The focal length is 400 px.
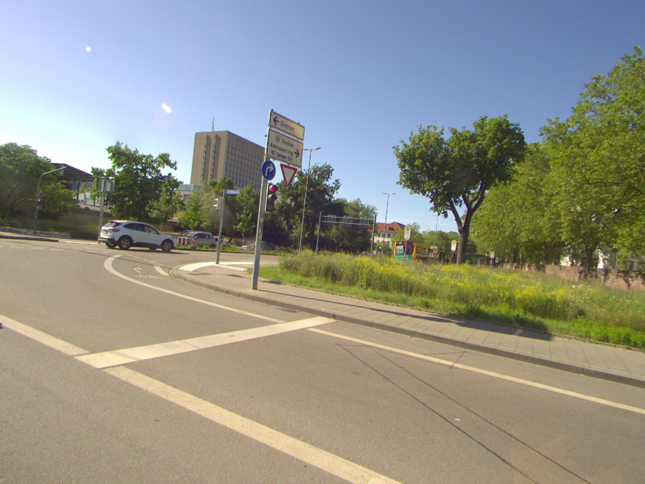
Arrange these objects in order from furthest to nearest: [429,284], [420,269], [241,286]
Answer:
[420,269]
[429,284]
[241,286]

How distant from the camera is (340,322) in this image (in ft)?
30.3

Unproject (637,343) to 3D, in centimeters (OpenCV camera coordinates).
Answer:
(717, 225, 948)

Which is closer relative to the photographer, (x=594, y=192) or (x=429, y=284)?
(x=429, y=284)

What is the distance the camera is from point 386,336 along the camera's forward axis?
8419 mm

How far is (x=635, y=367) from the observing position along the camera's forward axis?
779cm

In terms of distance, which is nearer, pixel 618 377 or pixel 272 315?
pixel 618 377

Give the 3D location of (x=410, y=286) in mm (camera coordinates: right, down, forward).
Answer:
(2959, 1452, 13652)

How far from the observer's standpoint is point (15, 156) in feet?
125

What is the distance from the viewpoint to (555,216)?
1460 inches

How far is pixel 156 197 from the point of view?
4968cm

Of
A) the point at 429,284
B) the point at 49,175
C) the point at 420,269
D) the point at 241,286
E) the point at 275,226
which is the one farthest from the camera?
the point at 275,226

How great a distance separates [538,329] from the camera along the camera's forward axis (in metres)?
10.4

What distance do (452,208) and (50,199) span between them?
37.7 metres

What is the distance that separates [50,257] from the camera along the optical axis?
46.7ft

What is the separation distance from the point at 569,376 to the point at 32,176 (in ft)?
147

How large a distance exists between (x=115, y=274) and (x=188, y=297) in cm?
410

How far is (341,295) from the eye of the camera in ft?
42.1

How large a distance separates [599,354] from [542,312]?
335cm

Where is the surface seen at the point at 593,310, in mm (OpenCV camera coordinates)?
(7387, 1809, 11293)

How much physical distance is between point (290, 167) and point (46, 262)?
875 cm

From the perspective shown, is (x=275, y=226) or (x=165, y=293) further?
(x=275, y=226)

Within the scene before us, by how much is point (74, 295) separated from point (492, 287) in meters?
11.3
